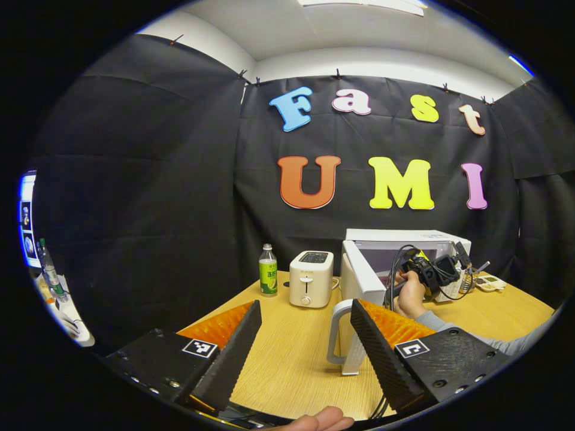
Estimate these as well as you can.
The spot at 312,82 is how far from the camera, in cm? ~89.6 cm.
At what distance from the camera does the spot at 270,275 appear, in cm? ~58.8 cm.
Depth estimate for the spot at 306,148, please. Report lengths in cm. ~91.2 cm.
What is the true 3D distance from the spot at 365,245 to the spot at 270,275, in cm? ~31.4 cm.
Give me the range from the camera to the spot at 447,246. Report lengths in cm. ~39.8 cm.
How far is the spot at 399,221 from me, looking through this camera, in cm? ~79.3 cm.
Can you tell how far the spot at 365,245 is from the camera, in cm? ~48.4 cm.
